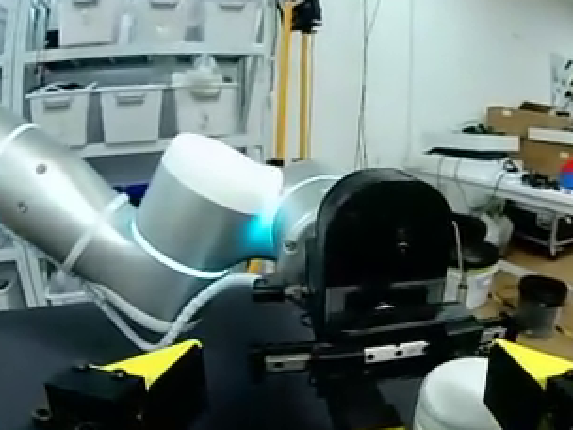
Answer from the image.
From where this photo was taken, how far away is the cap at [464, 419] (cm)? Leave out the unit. 10.1
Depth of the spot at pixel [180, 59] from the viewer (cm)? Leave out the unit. 172.1
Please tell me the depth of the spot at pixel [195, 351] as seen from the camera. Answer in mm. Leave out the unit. 112
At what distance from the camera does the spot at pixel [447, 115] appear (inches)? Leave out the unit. 104.7
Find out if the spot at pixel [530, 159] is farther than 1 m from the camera yep
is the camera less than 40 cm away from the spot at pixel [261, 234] yep
